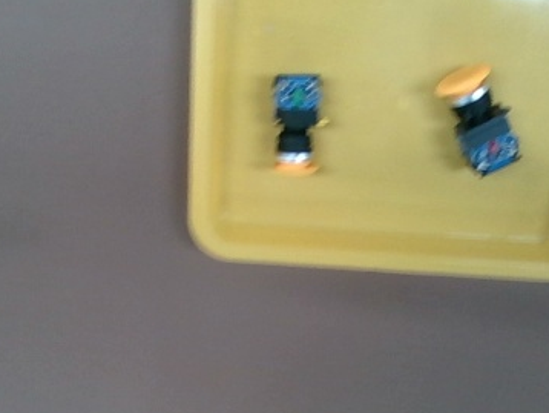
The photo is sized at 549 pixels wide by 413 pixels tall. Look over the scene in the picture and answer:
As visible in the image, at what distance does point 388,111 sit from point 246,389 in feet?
0.94

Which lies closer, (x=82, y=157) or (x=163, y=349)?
(x=82, y=157)

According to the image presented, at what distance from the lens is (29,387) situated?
565mm

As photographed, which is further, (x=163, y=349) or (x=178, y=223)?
(x=163, y=349)

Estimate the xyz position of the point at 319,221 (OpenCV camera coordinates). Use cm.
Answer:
(3.8, 1.4, 52.4)

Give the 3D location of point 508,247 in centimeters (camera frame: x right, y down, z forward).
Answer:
(19.6, 3.6, 52.5)

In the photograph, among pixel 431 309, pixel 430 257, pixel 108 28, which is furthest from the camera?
pixel 431 309

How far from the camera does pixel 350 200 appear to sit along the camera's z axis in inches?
20.45

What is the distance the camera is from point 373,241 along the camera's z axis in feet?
1.70

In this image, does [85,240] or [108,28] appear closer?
[108,28]

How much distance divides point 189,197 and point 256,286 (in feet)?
0.35

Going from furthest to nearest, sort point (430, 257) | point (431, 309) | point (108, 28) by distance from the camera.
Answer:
1. point (431, 309)
2. point (430, 257)
3. point (108, 28)

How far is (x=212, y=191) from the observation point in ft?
1.64

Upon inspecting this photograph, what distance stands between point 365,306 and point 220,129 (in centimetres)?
20.6

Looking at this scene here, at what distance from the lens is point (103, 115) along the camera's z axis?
0.49 meters

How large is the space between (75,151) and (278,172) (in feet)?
0.57

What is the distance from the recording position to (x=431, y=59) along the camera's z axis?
48.9 centimetres

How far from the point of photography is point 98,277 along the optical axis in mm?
533

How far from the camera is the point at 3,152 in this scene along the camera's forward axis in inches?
19.64

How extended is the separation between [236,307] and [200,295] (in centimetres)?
3.6

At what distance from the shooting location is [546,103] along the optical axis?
50.1 cm

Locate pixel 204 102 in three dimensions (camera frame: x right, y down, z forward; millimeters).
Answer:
(-55, -80, 468)

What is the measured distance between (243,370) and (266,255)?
0.13 m
